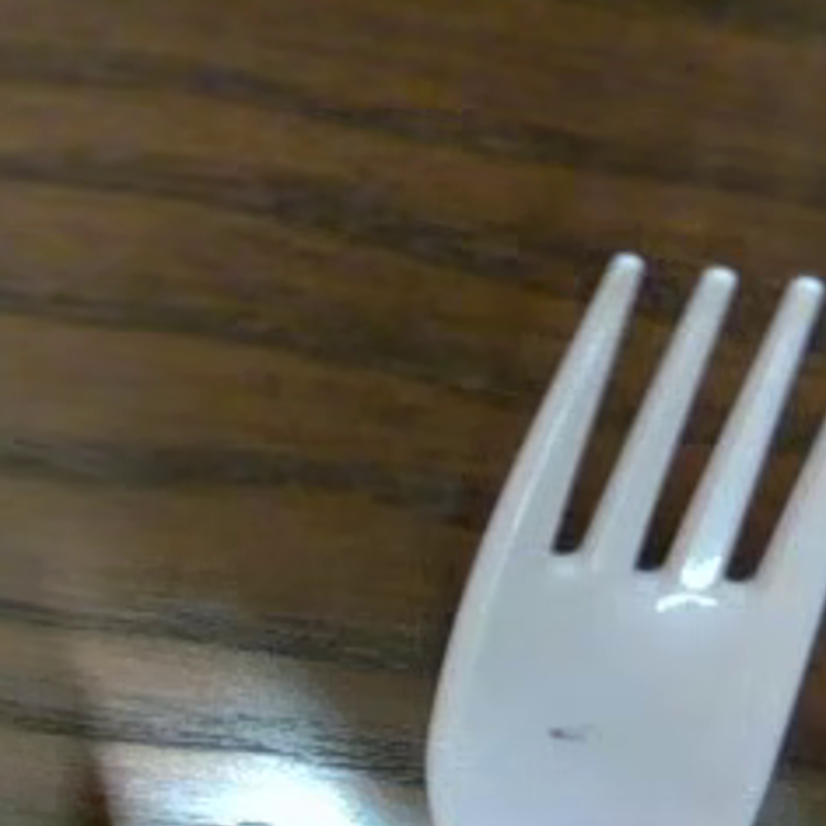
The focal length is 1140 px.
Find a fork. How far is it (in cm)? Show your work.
Pixel: (621, 673)
Edge pixels: (448, 646), (775, 749)
Size in the image = sqrt((775 - 448)**2 + (749 - 646)**2) = 343 px
Actual size ~ 2.8 cm
Distance from the camera = focal length * actual size / size in the image = 1140 * 2.8 / 343 = 9.3 cm
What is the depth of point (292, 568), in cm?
8.6
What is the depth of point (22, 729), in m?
0.09
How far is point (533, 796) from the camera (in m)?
0.09
